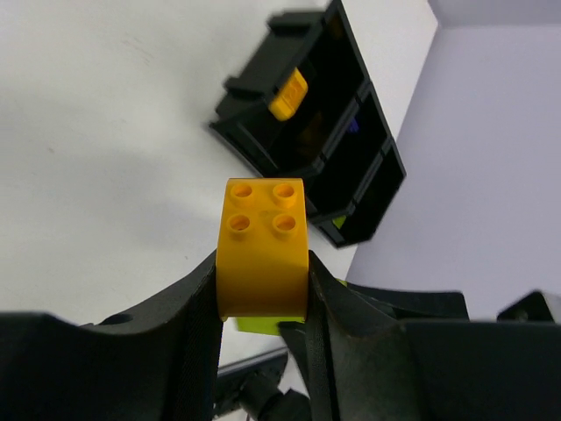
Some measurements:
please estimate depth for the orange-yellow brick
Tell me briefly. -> Along the camera's viewing axis, the orange-yellow brick is 121 millimetres out.
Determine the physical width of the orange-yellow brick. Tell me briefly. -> The orange-yellow brick measures 32 millimetres across.
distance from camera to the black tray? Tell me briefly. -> The black tray appears at a camera distance of 374 millimetres.
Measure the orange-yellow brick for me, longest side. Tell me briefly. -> Taking its longest dimension, the orange-yellow brick measures about 54 millimetres.
